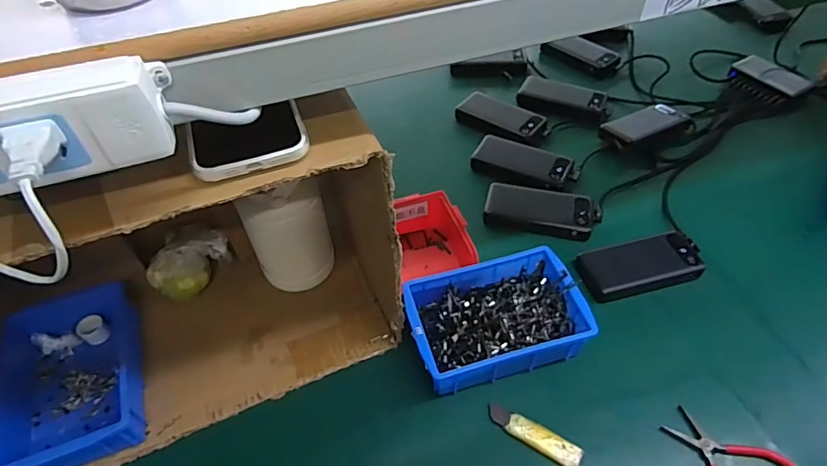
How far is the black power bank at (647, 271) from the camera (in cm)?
67.0
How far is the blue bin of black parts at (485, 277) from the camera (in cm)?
60.9
